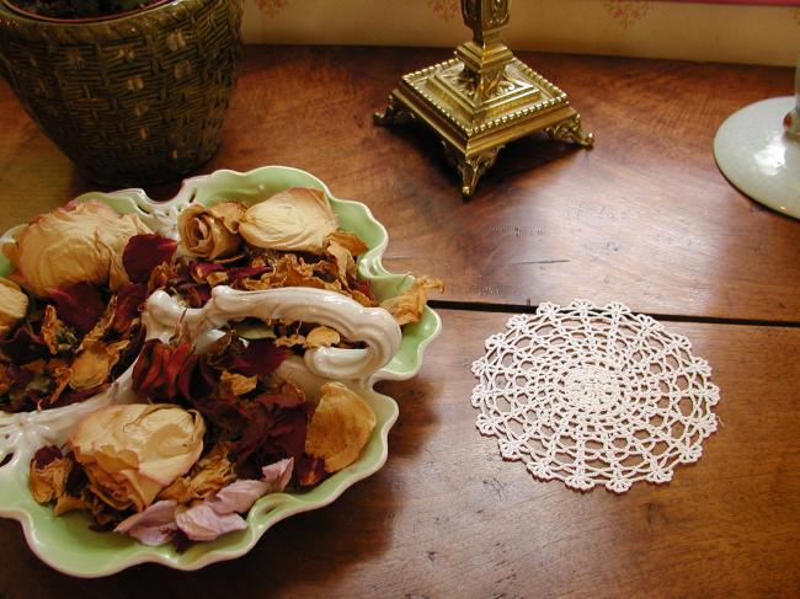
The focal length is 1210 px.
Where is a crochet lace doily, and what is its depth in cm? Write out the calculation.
Position in the image: (595, 395)
Edges: (474, 373), (715, 417)
Size in pixels = √((715 - 474)² + (417 - 373)²) = 245 px
Physical size ≈ 12.2 cm
Distance from the camera = focal length · physical size / size in pixels = 1210 · 12.2 / 245 = 60.3 cm
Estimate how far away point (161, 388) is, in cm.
54.3
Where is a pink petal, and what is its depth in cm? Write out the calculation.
Position in the image: (252, 488)
Edges: (213, 509), (293, 464)
Size in pixels = √((293 - 213)² + (509 - 464)²) = 92 px
Physical size ≈ 3.9 cm
Distance from the camera = focal length · physical size / size in pixels = 1210 · 3.9 / 92 = 51.3 cm
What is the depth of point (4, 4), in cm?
63.1
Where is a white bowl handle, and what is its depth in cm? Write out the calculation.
Position in the image: (292, 310)
Edges: (147, 303), (400, 340)
Size in pixels = √((400 - 147)² + (340 - 303)²) = 256 px
Physical size ≈ 11.2 cm
Distance from the camera = focal length · physical size / size in pixels = 1210 · 11.2 / 256 = 52.9 cm
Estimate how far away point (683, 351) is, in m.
0.621
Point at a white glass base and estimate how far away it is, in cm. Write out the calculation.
Position in the image: (762, 155)
Edges: (746, 106), (783, 213)
Size in pixels = √((783 - 746)² + (213 - 106)²) = 113 px
Physical size ≈ 6.8 cm
Distance from the camera = focal length · physical size / size in pixels = 1210 · 6.8 / 113 = 72.8 cm
